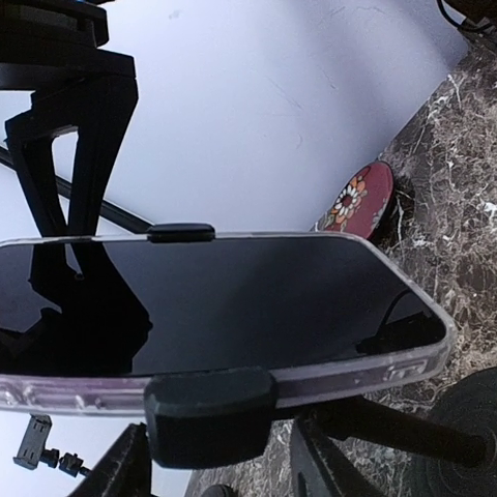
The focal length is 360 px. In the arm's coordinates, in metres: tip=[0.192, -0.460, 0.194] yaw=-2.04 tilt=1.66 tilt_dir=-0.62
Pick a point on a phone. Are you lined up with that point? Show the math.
Phone: pixel (57, 325)
Where the gripper would land, going straight down: (221, 438)
Offset right in the image ≈ 0.012 m (measured parallel to the ground, though from here the point appears left of the landing spot)
Offset up in the image ≈ -0.002 m
Image right, in the arm's axes = (cos(yaw), sin(yaw)) = (cos(-2.04), sin(-2.04)) = (-0.452, -0.892)
Image up, in the arm's axes = (-sin(yaw), cos(yaw)) = (0.892, -0.452)
Move = offset right · image right + offset up · image up = 0.012 · (-0.452, -0.892) + (-0.002) · (0.892, -0.452) = (-0.007, -0.010) m
Target = tip + move = (0.192, -0.460) + (-0.007, -0.010) = (0.185, -0.470) m
Length of the move = √((-0.007)² + (-0.010)²) = 0.012 m
Lined up (within 0.02 m)? 0.012 < 0.02, so yes
